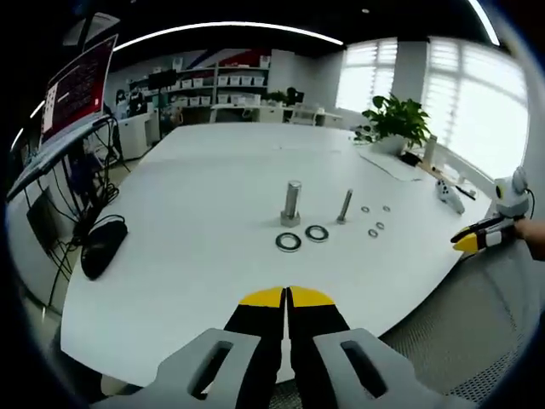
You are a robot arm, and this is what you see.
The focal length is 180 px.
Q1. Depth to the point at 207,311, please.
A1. About 0.15 m

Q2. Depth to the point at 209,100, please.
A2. About 4.41 m

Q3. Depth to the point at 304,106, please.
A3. About 3.02 m

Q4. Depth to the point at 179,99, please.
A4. About 4.07 m

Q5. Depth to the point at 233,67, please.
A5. About 4.11 m

